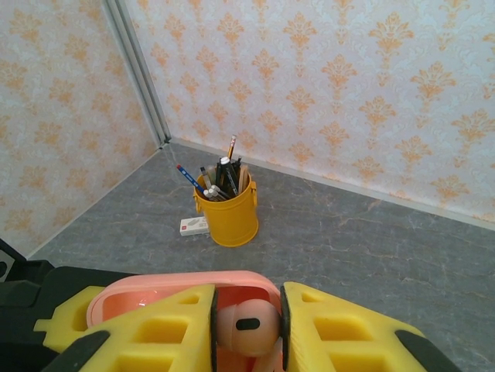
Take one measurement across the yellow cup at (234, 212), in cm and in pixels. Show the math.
True size ≈ 8.5 cm
Opposite edges: (206, 219), (255, 207)
Apparent size = √((255 - 206)² + (219 - 207)²) = 50 px
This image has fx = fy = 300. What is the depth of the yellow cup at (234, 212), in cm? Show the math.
Distance from the camera = focal length · true size / apparent size = 300 · 8.5 / 50 = 51.0 cm
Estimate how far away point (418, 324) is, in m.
0.41
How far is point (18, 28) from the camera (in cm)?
54.2
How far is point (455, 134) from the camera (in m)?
0.47
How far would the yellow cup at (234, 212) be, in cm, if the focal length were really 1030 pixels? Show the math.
Distance from the camera = focal length · true size / apparent size = 1030 · 8.5 / 50 = 175.1 cm
